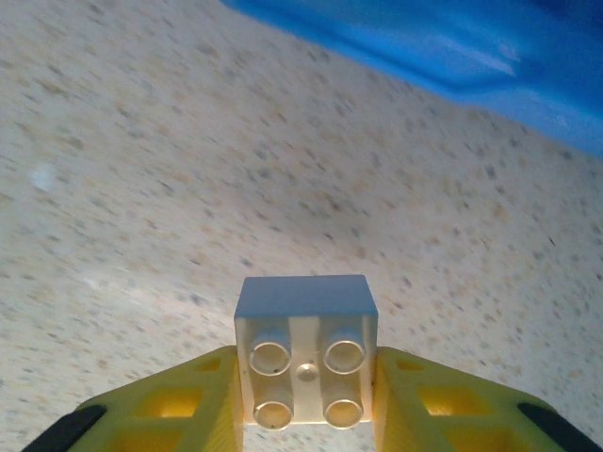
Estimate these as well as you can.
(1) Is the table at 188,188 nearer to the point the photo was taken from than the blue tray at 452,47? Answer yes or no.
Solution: No.
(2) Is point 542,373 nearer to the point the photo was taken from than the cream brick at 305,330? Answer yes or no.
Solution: No.
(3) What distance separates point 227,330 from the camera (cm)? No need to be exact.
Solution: Somewhere near 15 centimetres.
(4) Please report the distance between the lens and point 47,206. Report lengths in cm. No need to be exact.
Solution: The depth is 14 centimetres.
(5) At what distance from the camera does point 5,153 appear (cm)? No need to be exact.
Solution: The depth is 13 centimetres.
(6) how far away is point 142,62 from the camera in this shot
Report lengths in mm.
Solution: 126 millimetres or so.
